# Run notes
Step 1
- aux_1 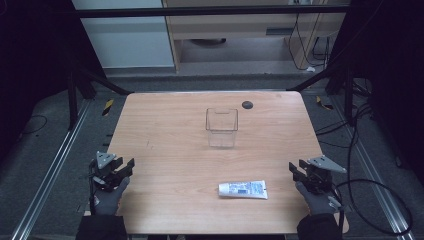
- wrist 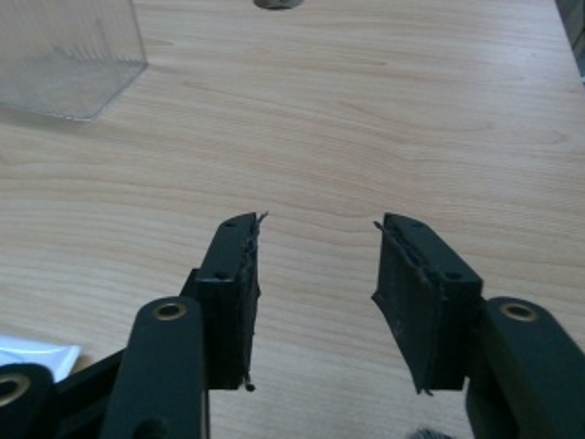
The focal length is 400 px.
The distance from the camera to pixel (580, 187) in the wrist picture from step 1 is 21 centimetres.
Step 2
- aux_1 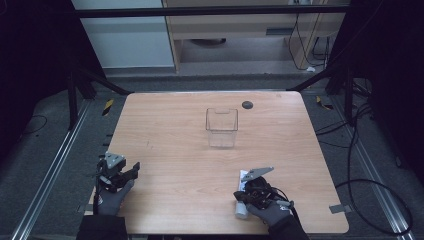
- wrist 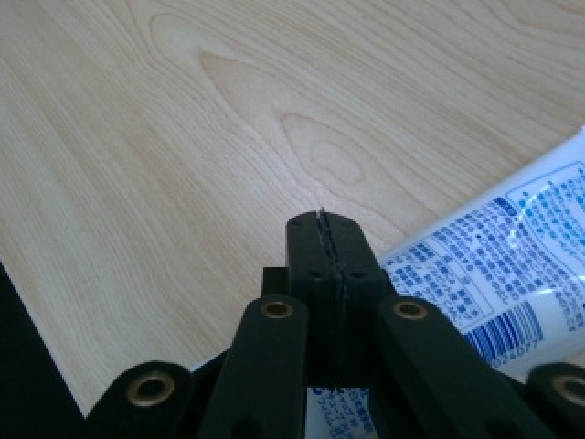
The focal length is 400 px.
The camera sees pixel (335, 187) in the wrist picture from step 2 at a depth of 15 centimetres.
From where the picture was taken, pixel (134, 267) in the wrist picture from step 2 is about 16 centimetres away.
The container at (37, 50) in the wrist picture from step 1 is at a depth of 23 centimetres.
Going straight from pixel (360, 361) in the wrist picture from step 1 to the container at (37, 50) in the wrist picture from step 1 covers 25 centimetres.
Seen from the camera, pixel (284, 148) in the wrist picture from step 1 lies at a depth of 24 centimetres.
